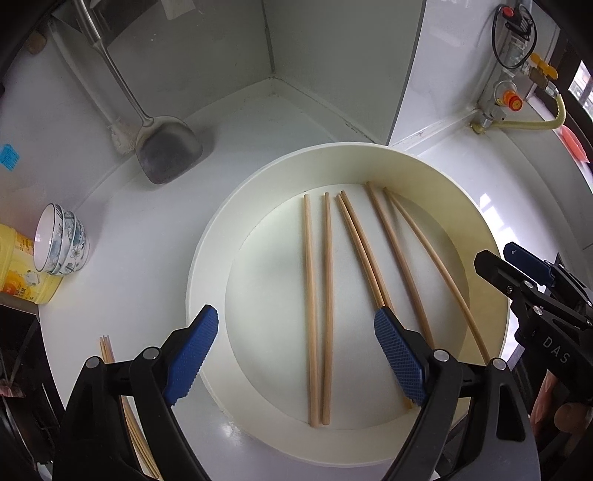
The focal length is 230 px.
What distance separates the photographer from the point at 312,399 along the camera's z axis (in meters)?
0.18

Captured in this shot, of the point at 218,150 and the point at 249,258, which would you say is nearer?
the point at 249,258

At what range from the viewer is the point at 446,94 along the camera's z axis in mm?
207

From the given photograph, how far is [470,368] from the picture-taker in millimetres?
60

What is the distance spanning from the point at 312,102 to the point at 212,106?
0.17m

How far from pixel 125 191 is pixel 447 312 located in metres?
0.51

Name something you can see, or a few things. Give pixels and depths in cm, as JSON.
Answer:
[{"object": "round cream basin", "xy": [208, 237], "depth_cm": 18.0}]

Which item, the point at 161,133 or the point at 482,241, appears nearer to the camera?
the point at 482,241

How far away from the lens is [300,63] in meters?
0.26

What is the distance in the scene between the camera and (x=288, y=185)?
0.23m

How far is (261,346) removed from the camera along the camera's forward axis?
200 millimetres

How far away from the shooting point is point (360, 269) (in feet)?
0.71

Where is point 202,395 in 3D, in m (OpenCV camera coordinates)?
(-0.109, 0.173, 0.206)

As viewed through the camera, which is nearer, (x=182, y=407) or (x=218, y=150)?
(x=182, y=407)

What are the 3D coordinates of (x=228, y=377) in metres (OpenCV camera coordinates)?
(-0.058, 0.113, 0.167)

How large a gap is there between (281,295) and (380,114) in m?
0.23

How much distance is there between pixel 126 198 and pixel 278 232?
0.30 metres

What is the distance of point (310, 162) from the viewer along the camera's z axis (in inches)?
8.39
